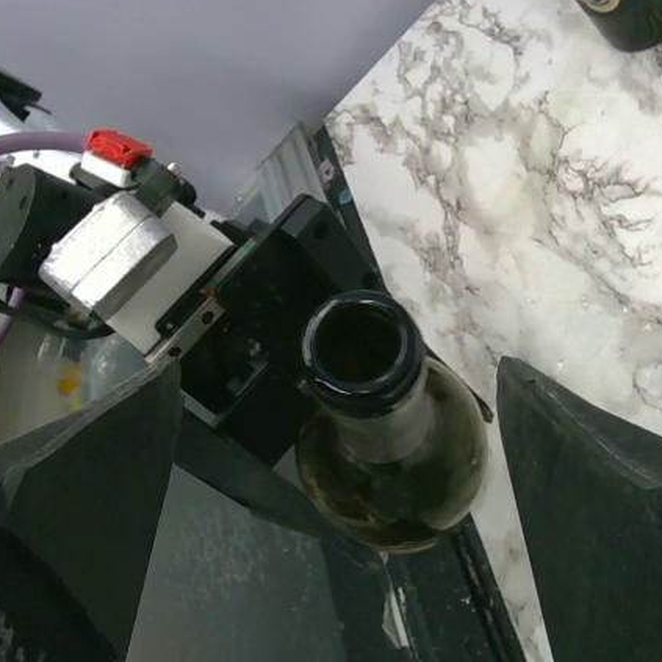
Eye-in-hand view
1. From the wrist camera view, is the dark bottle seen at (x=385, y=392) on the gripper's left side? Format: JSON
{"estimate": false}
